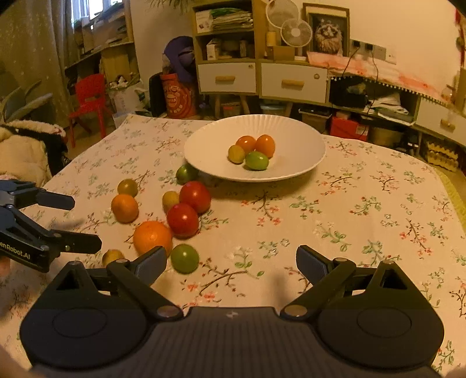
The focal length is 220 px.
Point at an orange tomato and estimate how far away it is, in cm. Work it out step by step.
Location: (264, 143)
Endpoints: (257, 139), (275, 150)
Apparent span = √((275 - 257)² + (150 - 139)²) = 21 px
Actual span ≈ 3.1 cm
Depth = focal length × actual span / apparent span = 220 × 3.1 / 21 = 32.5 cm
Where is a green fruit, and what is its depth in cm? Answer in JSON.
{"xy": [185, 257], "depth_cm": 18.9}
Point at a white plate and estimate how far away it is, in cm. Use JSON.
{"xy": [300, 146], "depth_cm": 32.3}
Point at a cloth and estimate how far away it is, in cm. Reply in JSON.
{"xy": [371, 203], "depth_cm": 24.0}
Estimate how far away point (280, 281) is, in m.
0.182
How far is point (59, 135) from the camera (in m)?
0.508
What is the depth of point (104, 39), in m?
1.475
